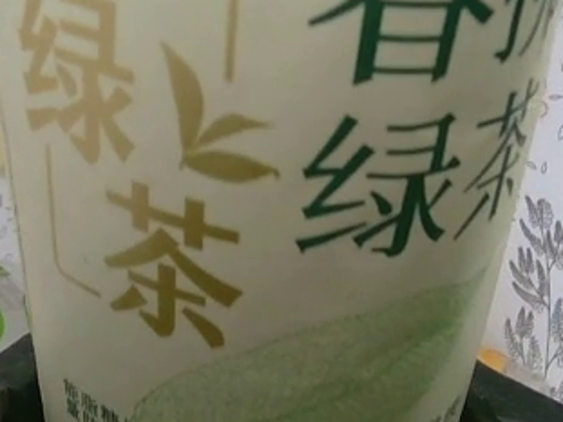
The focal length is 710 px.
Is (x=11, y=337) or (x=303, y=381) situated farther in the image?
(x=11, y=337)

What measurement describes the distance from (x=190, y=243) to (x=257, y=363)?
1.5 centimetres

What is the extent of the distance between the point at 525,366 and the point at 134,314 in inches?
11.12

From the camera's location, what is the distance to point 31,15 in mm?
60

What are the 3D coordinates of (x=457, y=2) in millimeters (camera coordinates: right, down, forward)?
(14, -16, 57)

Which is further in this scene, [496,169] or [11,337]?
[11,337]

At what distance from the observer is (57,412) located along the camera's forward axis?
86mm

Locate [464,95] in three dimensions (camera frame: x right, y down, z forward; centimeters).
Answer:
(1.6, -1.0, 6.2)

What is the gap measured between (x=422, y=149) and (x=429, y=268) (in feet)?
0.045

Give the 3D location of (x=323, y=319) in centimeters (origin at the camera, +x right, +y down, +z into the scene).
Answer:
(0.4, 1.1, 6.9)

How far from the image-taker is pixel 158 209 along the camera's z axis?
63mm

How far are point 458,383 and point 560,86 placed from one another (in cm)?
26.6

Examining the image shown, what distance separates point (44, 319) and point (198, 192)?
0.099 feet

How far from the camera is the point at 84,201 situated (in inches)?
2.59

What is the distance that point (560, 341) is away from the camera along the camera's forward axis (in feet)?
1.030

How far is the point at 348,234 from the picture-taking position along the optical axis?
0.213ft

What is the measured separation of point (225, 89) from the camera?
0.188ft

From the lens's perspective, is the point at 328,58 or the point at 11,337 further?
the point at 11,337

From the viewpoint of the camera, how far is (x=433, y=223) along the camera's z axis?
6.8 cm

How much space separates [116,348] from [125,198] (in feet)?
0.060

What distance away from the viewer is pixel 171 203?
6.3 centimetres
